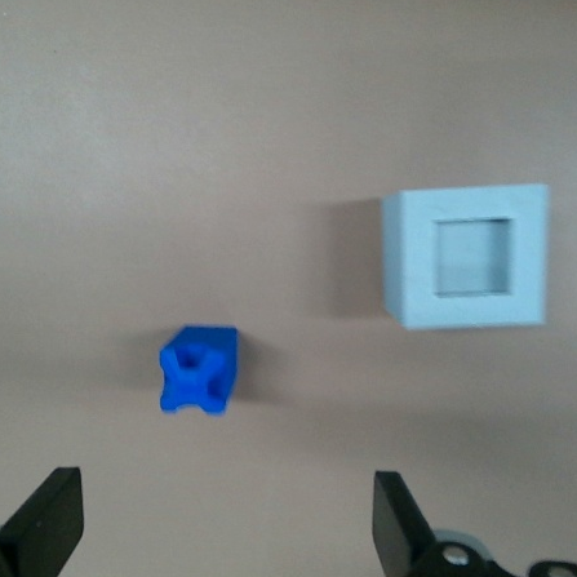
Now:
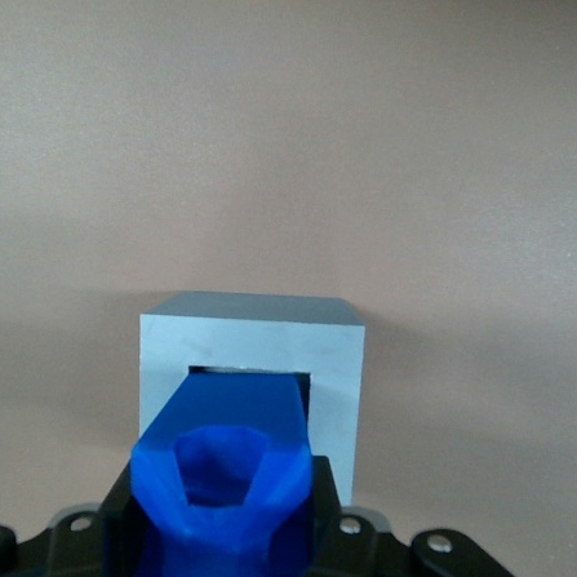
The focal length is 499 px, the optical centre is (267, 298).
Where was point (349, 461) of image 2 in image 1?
[541, 277]
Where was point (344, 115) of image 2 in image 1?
[492, 59]
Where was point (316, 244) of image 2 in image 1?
[478, 153]
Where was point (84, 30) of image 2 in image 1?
[307, 18]
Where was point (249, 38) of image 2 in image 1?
[423, 12]
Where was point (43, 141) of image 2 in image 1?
[281, 99]
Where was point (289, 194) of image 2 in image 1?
[457, 119]
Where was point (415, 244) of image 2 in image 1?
[548, 146]
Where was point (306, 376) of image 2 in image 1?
[509, 223]
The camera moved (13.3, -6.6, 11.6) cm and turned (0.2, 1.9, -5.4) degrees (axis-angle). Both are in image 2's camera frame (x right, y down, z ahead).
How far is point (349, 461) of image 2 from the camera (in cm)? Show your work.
Match in image 1: (541, 277)
Lens distortion: small
With the camera's turn undone = (541, 277) rotated by (-0.2, -1.9, 5.4) degrees = (521, 304)
Shift in x = 521 - 349 = 172 px
Pixels from centre = 521 - 267 = 254 px
Depth = (focal length · move right - pixels from centre · move ahead) / shift = (499 · 13.3 - 254 · 11.6) / 172 = (6636.7 - 2946.4) / 172 = 3690.3 / 172 = 21.5 cm
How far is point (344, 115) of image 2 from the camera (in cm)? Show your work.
Match in image 1: (492, 59)
Lens distortion: small
With the camera's turn undone = (492, 59) rotated by (-0.2, -1.9, 5.4) degrees = (493, 86)
Shift in x = 493 - 344 = 149 px
Pixels from centre = 493 - 267 = 226 px
Depth = (focal length · move right - pixels from centre · move ahead) / shift = (499 · 13.3 - 226 · 11.6) / 149 = (6636.7 - 2621.6) / 149 = 4015.1 / 149 = 26.9 cm
